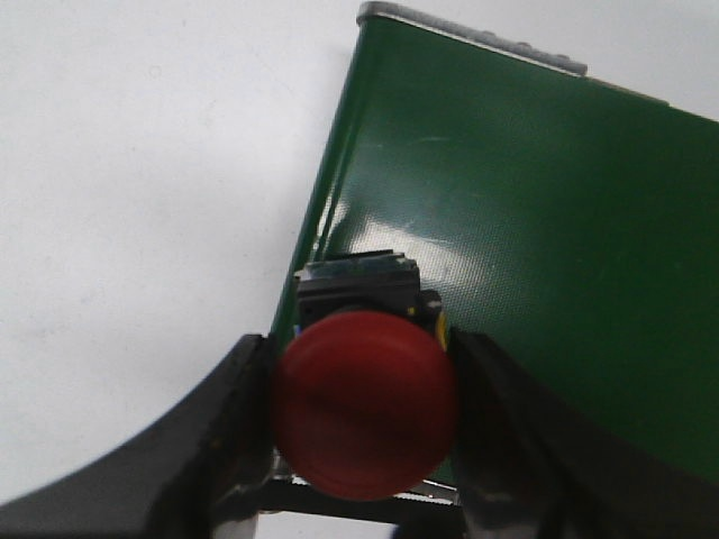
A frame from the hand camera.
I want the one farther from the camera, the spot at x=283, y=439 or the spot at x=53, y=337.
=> the spot at x=53, y=337
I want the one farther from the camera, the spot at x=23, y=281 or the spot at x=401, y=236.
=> the spot at x=23, y=281
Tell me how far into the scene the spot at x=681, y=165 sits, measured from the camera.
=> 19.5 centimeters
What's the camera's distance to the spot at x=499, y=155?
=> 19.1 centimeters
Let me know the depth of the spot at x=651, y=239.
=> 19.5 centimeters
